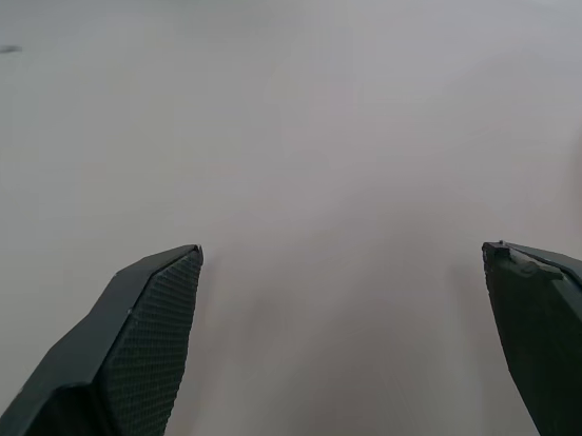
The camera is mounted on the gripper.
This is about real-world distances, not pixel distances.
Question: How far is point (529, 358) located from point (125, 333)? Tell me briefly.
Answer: approx 72 mm

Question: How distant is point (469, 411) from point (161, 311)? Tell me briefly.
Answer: Around 63 mm.

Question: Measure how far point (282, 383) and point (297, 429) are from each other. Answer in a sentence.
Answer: I get 11 mm.

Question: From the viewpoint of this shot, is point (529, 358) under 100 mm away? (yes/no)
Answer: yes

